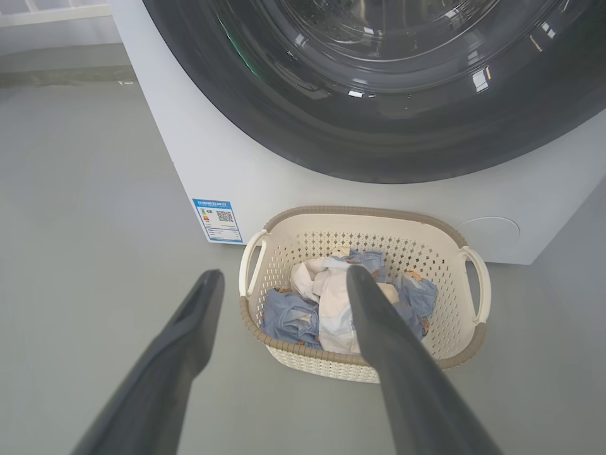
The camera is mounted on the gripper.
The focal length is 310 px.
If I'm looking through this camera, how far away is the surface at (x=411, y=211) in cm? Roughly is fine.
45 cm

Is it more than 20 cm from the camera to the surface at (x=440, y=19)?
yep

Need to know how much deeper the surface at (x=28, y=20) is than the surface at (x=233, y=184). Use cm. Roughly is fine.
42 cm

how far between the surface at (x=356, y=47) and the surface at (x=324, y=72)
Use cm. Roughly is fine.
5 cm

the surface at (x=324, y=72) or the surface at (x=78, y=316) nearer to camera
the surface at (x=324, y=72)

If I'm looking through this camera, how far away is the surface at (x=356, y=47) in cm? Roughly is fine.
34 cm

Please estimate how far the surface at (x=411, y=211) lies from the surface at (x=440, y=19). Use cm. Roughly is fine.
24 cm

